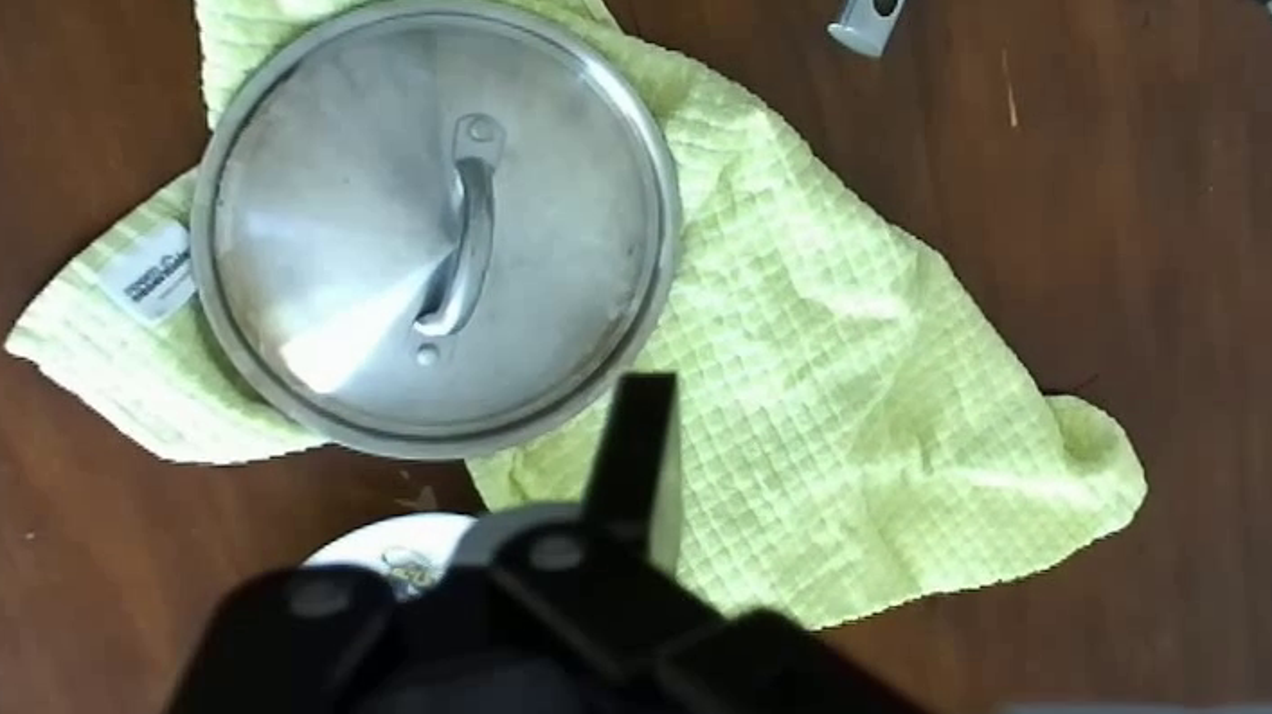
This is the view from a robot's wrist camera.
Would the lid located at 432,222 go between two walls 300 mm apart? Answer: yep
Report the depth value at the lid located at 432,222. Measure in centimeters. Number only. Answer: 52.7
